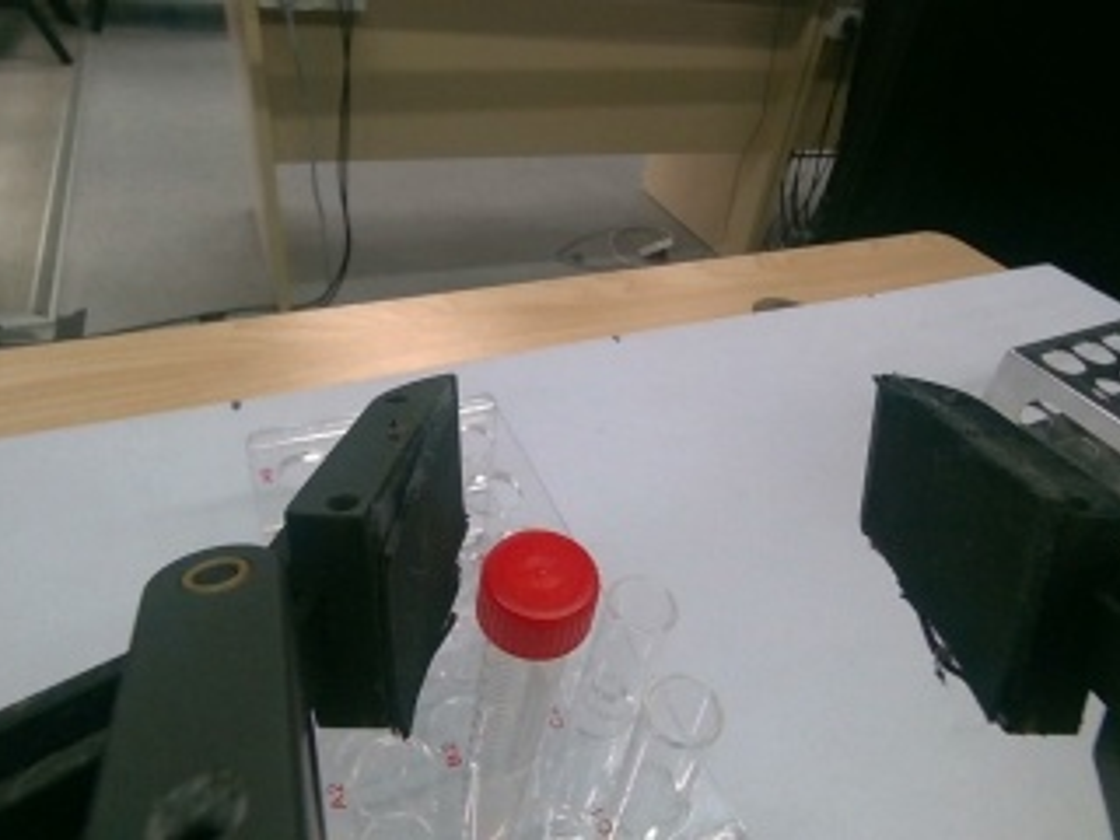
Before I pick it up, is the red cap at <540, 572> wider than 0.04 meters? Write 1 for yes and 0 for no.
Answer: 0
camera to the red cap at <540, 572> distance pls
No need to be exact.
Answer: About 5 inches
